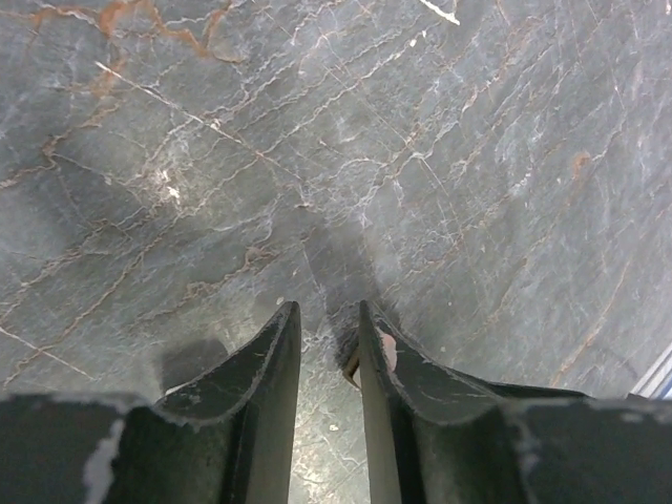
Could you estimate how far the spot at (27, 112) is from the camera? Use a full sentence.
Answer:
Measured from the camera, the spot at (27, 112) is 0.115 metres away.
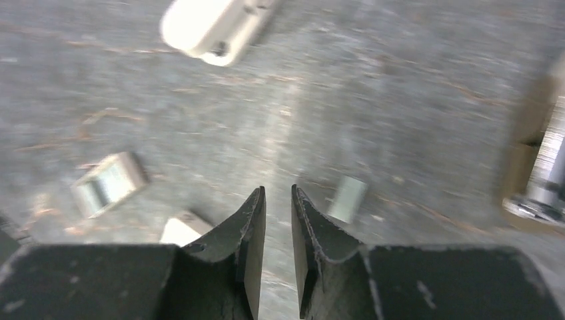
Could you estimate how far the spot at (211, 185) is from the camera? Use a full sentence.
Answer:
Measured from the camera, the spot at (211, 185) is 0.196 metres away.
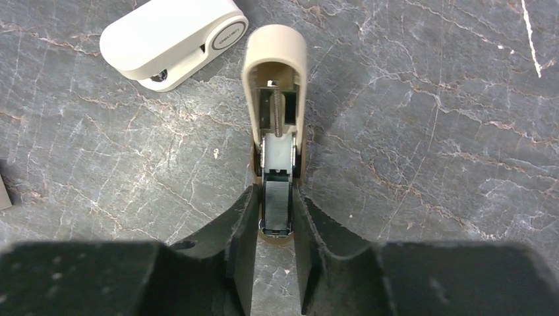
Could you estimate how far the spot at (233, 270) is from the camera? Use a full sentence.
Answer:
Measured from the camera, the spot at (233, 270) is 0.075 metres away.
